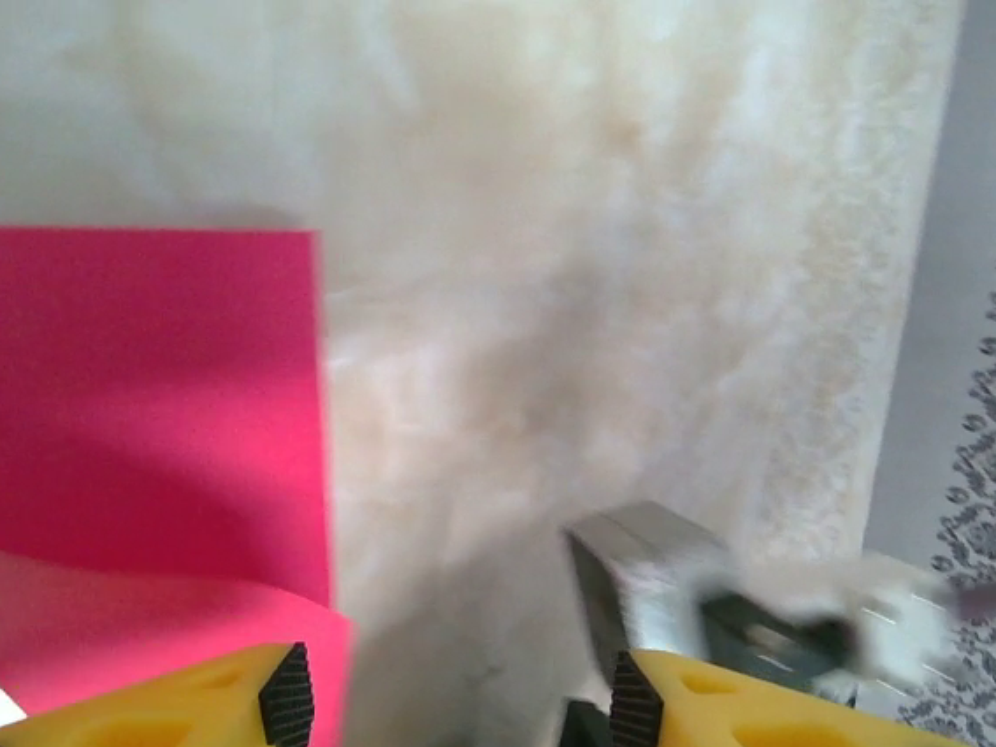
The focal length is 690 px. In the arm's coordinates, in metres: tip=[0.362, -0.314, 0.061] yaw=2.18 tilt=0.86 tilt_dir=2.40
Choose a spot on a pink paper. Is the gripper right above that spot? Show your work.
Pink paper: at (115, 399)
Spot straight below the gripper: (251, 561)
Offset right in the picture ≈ -0.020 m
Offset up in the picture ≈ 0.034 m
Picture right, in the arm's axes = (cos(yaw), sin(yaw)) = (cos(2.18), sin(2.18)) = (-0.572, 0.820)
Picture up, in the arm's axes = (-sin(yaw), cos(yaw)) = (-0.820, -0.572)
Move = offset right · picture right + offset up · picture up = -0.020 · (-0.572, 0.820) + 0.034 · (-0.820, -0.572) = (-0.016, -0.036) m
New position = tip + move = (0.362, -0.314) + (-0.016, -0.036) = (0.346, -0.350) m
Length of the move = √((-0.016)² + (-0.036)²) = 0.039 m
Lined up (within 0.02 m)? 0.039 ≥ 0.02, so no
